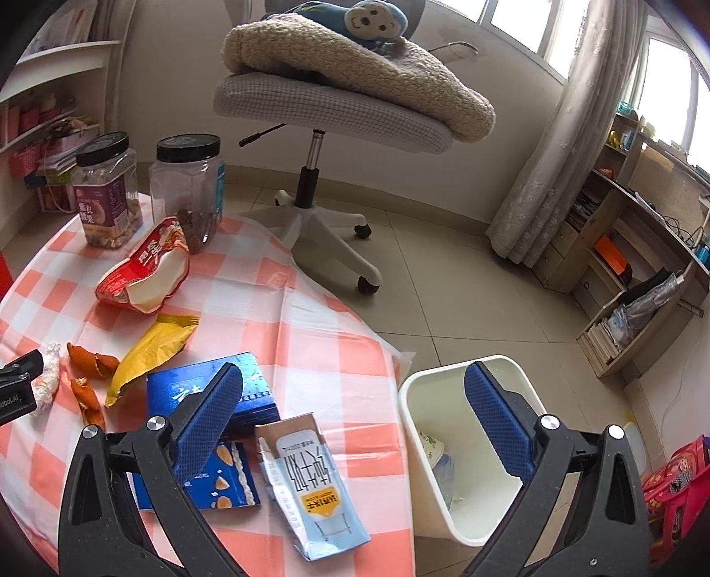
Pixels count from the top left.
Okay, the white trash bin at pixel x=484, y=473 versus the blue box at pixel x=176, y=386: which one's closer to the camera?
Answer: the blue box
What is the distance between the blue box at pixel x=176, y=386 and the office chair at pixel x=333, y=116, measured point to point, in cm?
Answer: 40.4 cm
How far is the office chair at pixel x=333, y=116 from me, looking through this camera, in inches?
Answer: 14.1 in
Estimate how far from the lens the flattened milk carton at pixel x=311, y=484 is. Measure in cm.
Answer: 16.5 cm
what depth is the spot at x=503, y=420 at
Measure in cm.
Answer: 7.4 cm
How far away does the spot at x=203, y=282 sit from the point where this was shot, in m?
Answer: 0.314 m
